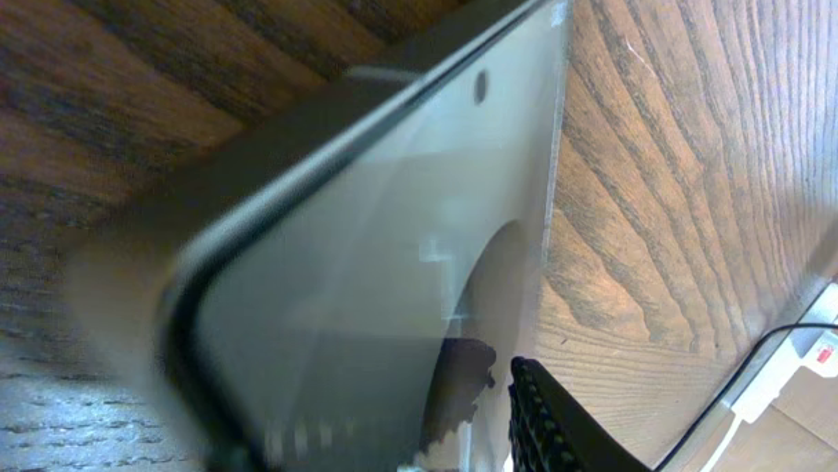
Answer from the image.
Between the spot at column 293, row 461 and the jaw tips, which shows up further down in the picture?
the spot at column 293, row 461
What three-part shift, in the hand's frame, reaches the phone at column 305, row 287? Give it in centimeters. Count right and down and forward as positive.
[-2.1, -3.3, -1.3]
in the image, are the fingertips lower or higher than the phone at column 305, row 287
lower
